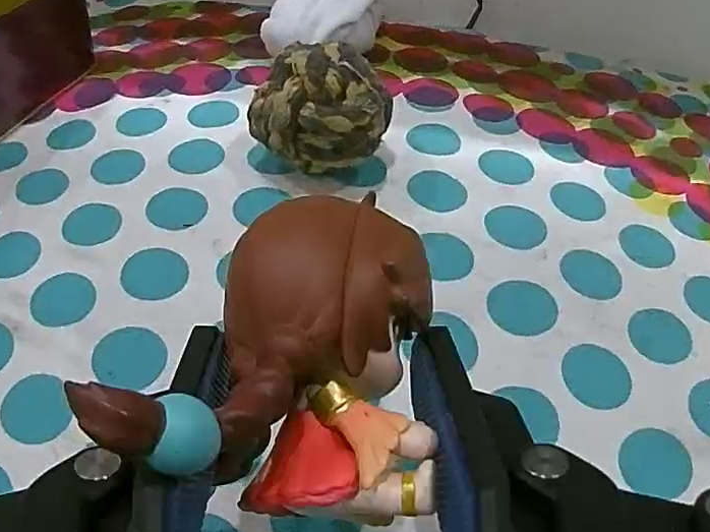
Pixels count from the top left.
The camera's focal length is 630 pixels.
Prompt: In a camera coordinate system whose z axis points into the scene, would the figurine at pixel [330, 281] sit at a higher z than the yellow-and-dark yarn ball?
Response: No

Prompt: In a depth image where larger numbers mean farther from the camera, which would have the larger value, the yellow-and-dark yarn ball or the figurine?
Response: The yellow-and-dark yarn ball

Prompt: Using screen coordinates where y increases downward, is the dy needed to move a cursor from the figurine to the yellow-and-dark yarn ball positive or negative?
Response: Negative

